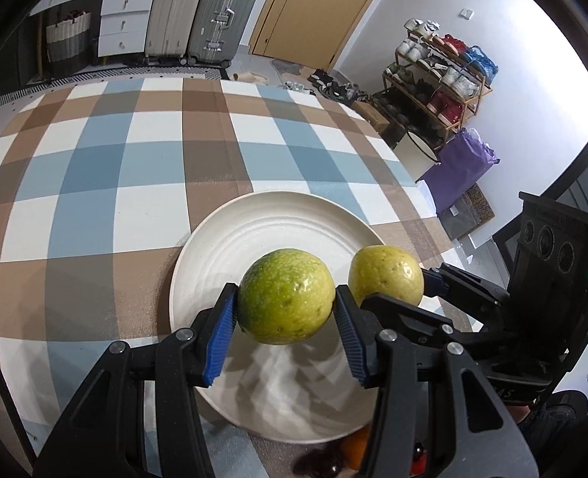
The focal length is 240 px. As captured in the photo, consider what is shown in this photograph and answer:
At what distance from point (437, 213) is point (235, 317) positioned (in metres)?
1.48

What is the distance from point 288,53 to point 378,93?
97.6 centimetres

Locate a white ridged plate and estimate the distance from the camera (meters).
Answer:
[255,226], 0.186 meters

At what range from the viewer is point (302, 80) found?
1585 mm

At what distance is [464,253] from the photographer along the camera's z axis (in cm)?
124.8

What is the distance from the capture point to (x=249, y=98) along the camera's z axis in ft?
1.03

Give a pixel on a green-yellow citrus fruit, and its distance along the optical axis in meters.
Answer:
(285, 297), 0.094 meters

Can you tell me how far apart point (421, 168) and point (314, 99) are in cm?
93.6

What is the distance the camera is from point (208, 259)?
0.16m

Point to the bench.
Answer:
(140, 172)

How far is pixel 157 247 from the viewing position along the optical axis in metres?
0.15

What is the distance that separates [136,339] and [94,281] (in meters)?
0.05

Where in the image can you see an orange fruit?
(356,448)

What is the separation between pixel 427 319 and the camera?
0.10 m

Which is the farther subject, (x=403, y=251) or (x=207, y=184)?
(x=207, y=184)

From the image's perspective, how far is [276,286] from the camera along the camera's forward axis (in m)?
0.10

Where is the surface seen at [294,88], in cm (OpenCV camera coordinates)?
(1.2, -84.8, 113.5)

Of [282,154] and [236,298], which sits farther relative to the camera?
[282,154]

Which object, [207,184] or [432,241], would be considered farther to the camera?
[432,241]

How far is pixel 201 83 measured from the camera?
29.2 cm

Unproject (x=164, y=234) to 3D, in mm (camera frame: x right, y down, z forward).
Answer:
(-99, -3, 162)
